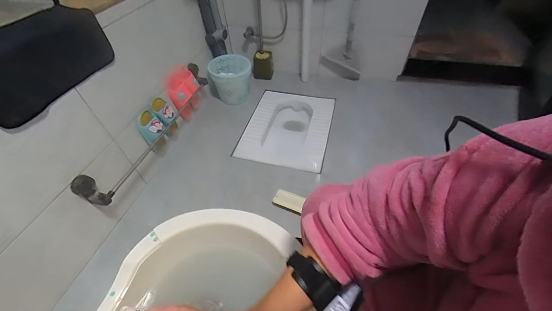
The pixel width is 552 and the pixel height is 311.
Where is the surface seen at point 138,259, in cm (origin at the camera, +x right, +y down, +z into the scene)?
(-36.3, 27.5, 64.5)

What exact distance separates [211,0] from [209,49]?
0.759 ft

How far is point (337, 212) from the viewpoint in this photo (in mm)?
338

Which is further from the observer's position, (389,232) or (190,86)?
(190,86)

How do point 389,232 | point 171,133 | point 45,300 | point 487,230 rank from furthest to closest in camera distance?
point 171,133
point 45,300
point 389,232
point 487,230

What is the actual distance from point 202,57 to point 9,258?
109.6 centimetres

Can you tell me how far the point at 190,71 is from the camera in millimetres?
1200

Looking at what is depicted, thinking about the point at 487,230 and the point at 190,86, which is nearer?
the point at 487,230

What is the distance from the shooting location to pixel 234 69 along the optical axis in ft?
4.661

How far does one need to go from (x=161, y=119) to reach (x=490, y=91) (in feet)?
5.589

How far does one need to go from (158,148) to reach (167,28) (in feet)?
1.847

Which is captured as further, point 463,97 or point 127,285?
point 463,97

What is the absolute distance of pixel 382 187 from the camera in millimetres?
304

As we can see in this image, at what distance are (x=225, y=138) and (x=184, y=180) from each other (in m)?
0.342

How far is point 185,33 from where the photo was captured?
120.3 cm

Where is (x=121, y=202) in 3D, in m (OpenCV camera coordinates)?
(-0.593, 0.180, 0.933)

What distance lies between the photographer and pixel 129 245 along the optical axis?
870mm

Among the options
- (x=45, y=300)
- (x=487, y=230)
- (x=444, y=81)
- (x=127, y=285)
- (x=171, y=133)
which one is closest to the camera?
(x=487, y=230)

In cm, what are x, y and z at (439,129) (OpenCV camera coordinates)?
(98.0, -15.5, 146.0)

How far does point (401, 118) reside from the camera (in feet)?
4.907

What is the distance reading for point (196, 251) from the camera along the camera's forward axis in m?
0.738

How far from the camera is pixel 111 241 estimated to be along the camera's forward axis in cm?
88.9

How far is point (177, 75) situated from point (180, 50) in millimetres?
184
